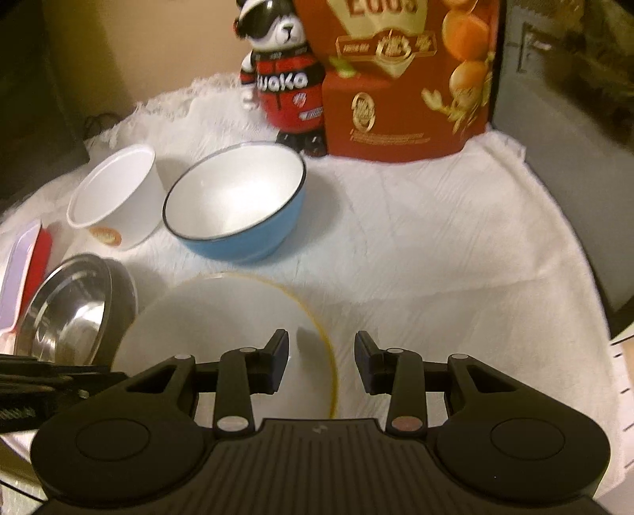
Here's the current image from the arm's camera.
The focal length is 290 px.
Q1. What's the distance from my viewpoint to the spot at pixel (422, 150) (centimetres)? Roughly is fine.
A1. Relative to the camera, the spot at pixel (422, 150) sits at a depth of 34 cm.

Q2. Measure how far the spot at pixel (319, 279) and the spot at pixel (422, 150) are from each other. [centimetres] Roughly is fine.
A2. A string stretched from the spot at pixel (319, 279) to the spot at pixel (422, 150) would measure 22 cm.

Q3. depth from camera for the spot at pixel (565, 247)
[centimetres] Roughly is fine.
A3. Seen from the camera, the spot at pixel (565, 247) lies at a depth of 21 cm.

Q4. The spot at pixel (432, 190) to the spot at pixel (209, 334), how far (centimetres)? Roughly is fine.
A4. In the real scene, the spot at pixel (432, 190) and the spot at pixel (209, 334) are separated by 28 cm, point to point.

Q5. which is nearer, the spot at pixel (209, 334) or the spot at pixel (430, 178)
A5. Measured from the camera, the closer of the spot at pixel (209, 334) and the spot at pixel (430, 178) is the spot at pixel (209, 334).

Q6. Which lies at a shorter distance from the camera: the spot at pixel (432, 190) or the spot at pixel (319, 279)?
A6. Comparing how far the spot at pixel (432, 190) and the spot at pixel (319, 279) are from the camera, the nearer is the spot at pixel (319, 279).

